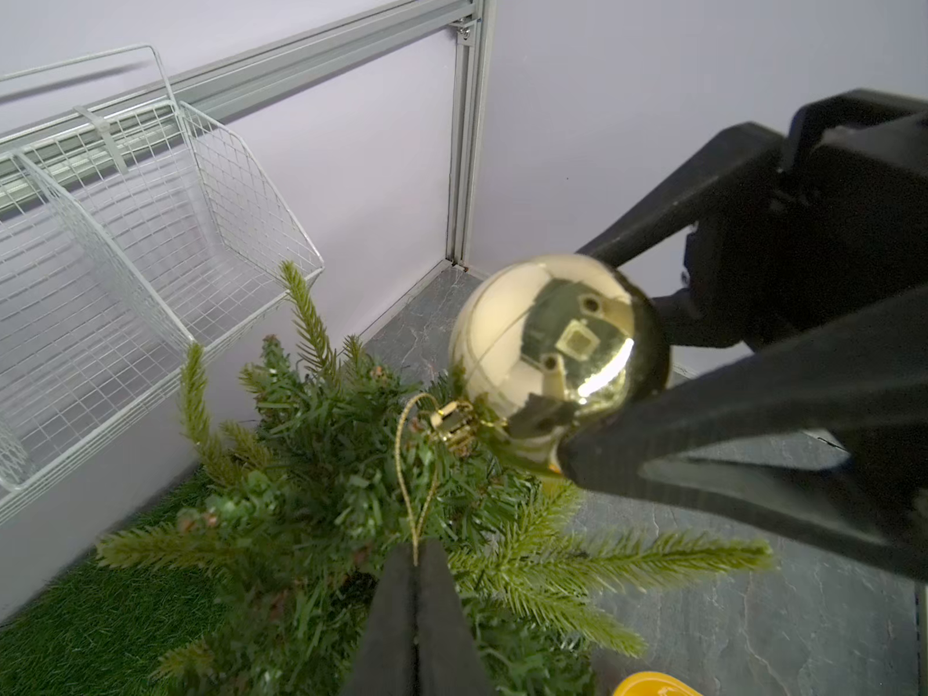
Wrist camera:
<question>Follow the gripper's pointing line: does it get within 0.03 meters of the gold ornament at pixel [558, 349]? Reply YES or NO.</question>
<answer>NO</answer>
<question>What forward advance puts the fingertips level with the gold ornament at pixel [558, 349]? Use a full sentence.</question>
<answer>Along the gripper's pointing direction, the gold ornament at pixel [558, 349] lies ahead of the fingertips by 1.4 centimeters.</answer>
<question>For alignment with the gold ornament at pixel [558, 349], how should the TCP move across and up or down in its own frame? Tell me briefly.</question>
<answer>Shift 3.3 centimeters to the right and 4.8 centimeters up.</answer>
